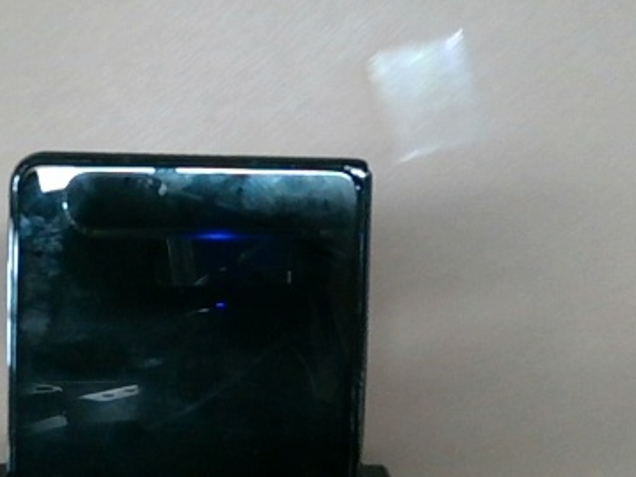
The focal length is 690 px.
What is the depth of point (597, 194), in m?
0.19
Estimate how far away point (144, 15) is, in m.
0.19
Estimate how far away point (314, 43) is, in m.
0.19
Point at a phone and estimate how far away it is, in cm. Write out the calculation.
Pixel: (185, 295)
Opposite edges: (11, 400), (362, 407)
Size in the image = √((362 − 11)² + (407 − 400)²) = 351 px
Real size ≈ 6.8 cm
Distance = focal length × real size / size in the image = 690 × 6.8 / 351 = 13.4 cm
